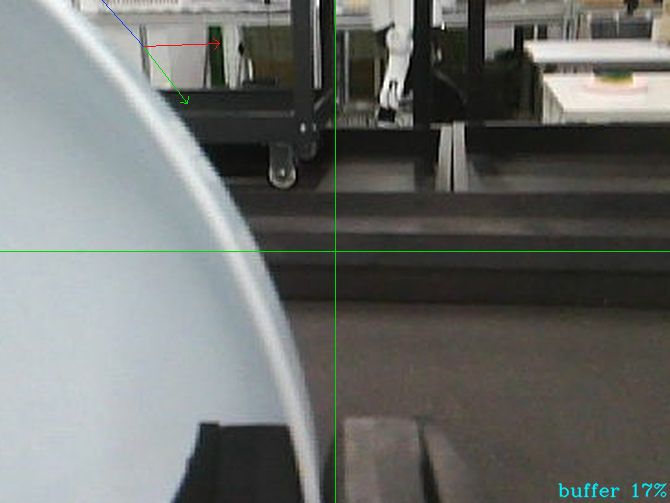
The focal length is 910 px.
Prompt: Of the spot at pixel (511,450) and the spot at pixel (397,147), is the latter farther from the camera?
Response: yes

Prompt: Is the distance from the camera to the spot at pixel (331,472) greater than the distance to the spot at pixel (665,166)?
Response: no

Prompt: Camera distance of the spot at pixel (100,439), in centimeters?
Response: 13

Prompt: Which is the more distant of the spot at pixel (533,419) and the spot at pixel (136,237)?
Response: spot at pixel (533,419)

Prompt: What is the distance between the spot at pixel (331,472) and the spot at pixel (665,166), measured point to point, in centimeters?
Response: 170

